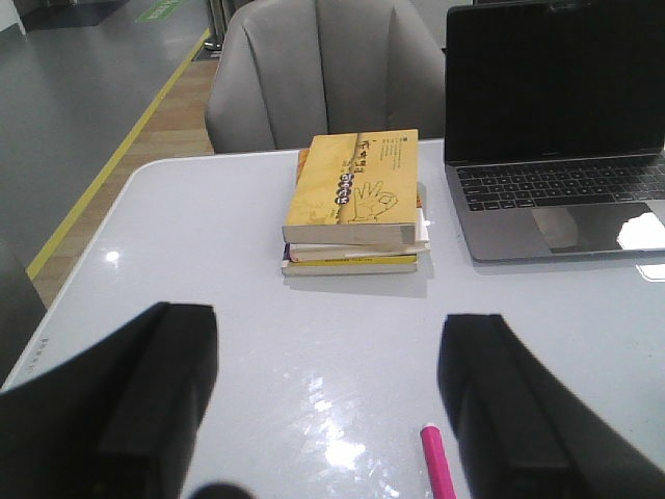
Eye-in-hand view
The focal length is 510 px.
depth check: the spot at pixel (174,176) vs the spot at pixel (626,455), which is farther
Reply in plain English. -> The spot at pixel (174,176), by depth.
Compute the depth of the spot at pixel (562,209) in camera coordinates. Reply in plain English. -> 62.3 centimetres or so.
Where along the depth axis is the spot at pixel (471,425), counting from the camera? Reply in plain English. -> It's about 8.7 centimetres away.
